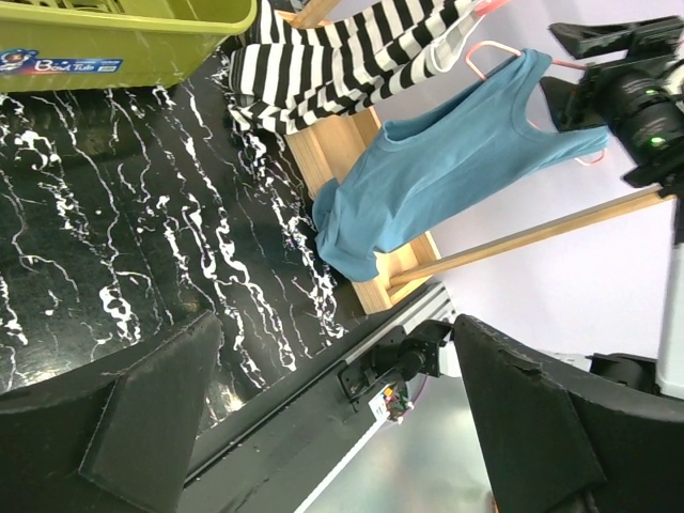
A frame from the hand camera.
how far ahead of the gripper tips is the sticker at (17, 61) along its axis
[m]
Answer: 0.308
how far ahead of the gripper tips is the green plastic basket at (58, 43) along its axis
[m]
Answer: 0.318
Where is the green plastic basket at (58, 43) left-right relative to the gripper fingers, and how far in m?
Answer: 0.265 left
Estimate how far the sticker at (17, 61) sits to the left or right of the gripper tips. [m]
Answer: 0.305 left
